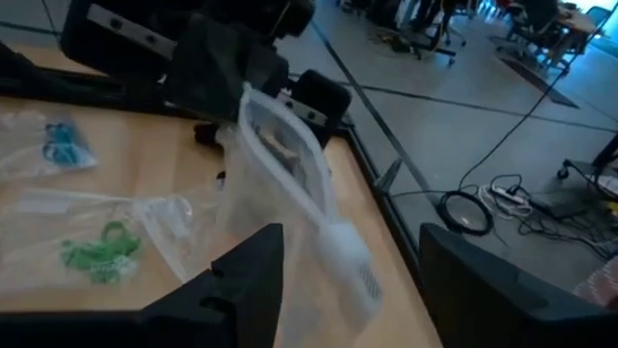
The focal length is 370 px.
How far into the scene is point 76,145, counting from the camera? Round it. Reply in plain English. Point 76,145 sits about 0.49 m away.
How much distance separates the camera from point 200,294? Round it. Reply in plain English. I'd estimate 0.06 m.
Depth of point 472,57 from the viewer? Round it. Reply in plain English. Estimated at 4.51 m.
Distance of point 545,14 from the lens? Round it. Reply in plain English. Depth: 4.42 m.
